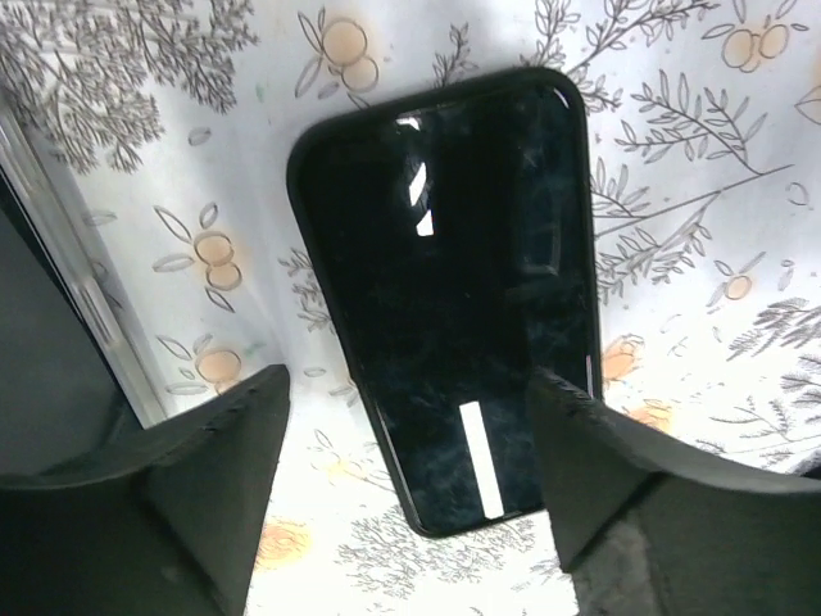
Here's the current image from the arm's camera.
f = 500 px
Question: open gripper how much for the darker phone? Roughly is fine.
Answer: 3in

Question: What depth does the camera see the black phone case at? Roughly is fine.
Answer: 5in

Question: What's the depth of the darker phone in this frame? Roughly is fine.
Answer: 5in

